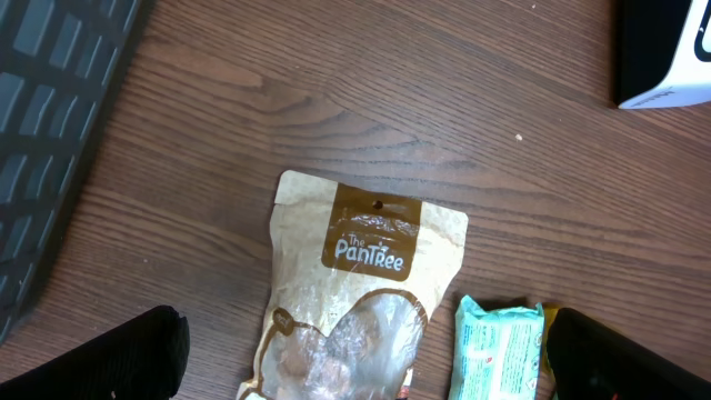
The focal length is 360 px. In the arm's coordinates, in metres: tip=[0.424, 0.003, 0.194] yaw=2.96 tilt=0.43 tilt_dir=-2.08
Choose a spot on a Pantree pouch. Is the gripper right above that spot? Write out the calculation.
Pantree pouch: pixel (369, 246)
Spot straight below the gripper: (321, 235)
Gap right in the picture ≈ 0.036 m
Gap up in the picture ≈ -0.009 m
Picture right, in the arm's axes = (cos(yaw), sin(yaw)) = (cos(2.96), sin(2.96)) = (-0.984, 0.181)
Picture up, in the arm's axes = (-sin(yaw), cos(yaw)) = (-0.181, -0.984)
Move = gap right × picture right + gap up × picture up = 0.036 × (-0.984, 0.181) + (-0.009) × (-0.181, -0.984) = (-0.034, 0.015) m
Target = tip + move = (0.424, 0.003) + (-0.034, 0.015) = (0.390, 0.018) m
Length of the move = √((-0.034)² + 0.015²) = 0.037 m
Lined up (within 0.02 m)? 0.037 ≥ 0.02, so no
